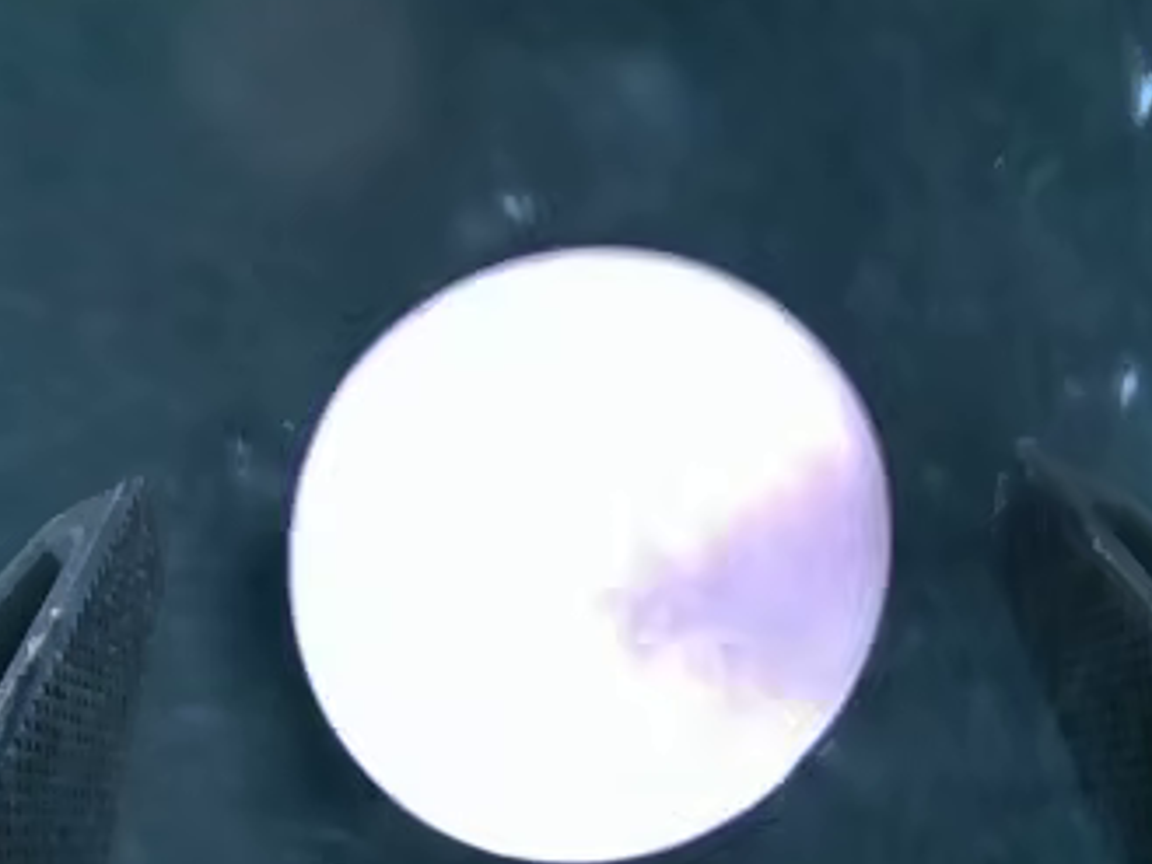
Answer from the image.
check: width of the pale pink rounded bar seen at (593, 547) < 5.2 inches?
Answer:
yep
